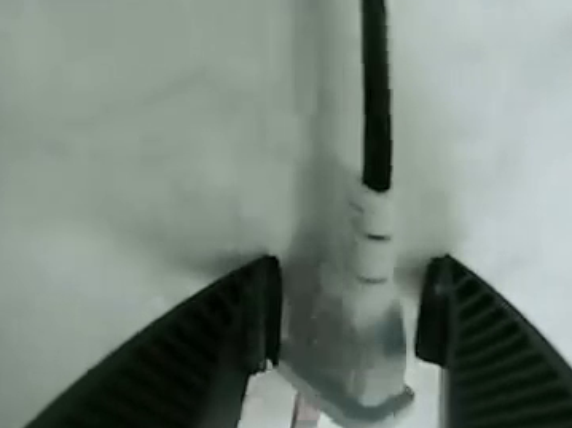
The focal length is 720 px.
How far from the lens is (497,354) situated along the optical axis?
99mm

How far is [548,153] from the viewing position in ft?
0.337

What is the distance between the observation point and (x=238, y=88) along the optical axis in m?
0.101

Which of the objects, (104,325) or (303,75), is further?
(104,325)

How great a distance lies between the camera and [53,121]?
0.350 ft

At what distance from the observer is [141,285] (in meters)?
0.121

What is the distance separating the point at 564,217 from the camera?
10.8cm

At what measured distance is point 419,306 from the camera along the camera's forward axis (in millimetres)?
112

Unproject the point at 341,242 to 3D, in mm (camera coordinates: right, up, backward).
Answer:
(9, -5, -114)

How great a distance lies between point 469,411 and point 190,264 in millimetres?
50

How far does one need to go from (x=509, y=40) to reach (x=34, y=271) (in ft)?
0.271

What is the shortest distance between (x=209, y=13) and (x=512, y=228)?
0.182ft

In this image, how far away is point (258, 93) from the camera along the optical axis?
0.334ft

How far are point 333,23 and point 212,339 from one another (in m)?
0.048

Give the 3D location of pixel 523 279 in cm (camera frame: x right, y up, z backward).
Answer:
(3.8, -1.1, -11.5)

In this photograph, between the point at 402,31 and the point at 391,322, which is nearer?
the point at 402,31
